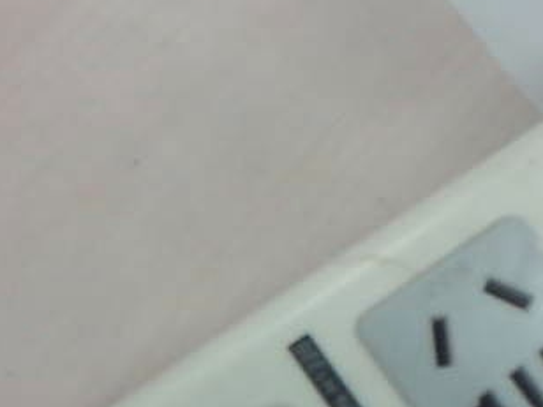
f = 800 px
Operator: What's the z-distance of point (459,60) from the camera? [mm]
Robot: 176
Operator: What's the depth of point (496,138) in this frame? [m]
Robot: 0.169
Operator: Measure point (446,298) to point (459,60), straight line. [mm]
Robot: 73
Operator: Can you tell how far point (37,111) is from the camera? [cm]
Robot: 17.2
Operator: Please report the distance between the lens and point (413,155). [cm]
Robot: 16.8
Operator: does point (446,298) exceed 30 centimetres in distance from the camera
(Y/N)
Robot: N
